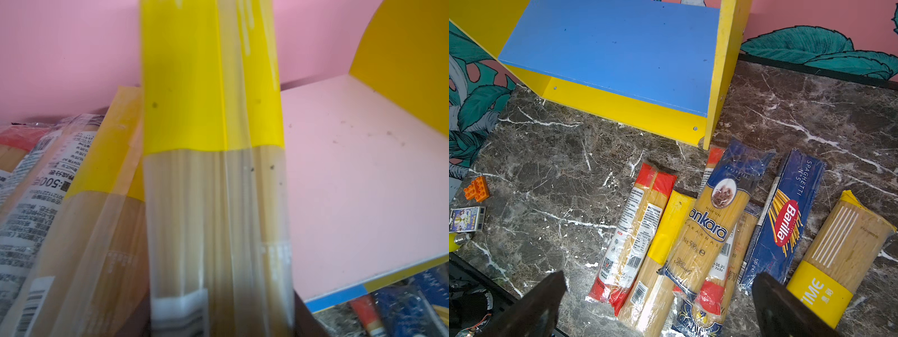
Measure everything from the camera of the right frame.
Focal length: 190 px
To reach the yellow-banded pack seen at [839, 250], the hand has to go right.
To be level with the Ankara spaghetti bag seen at [714, 227], the gripper must still advance 187 mm.
The horizontal offset in the image from the tool tip to the Ankara spaghetti bag seen at [714, 227] is 99 mm to the right.
The Barilla box seen at [784, 222] is located 335 mm from the end effector's fingertips.
The left-right offset of the yellow-ended bag seen at [672, 230] with respect to the end effector is 33 mm to the right.
The axial distance from the jaws to the yellow-ended bag seen at [672, 230] is 235 mm.
Along the gripper's pointing direction, the yellow-banded pack seen at [839, 250] lies ahead of the fingertips by 173 mm.
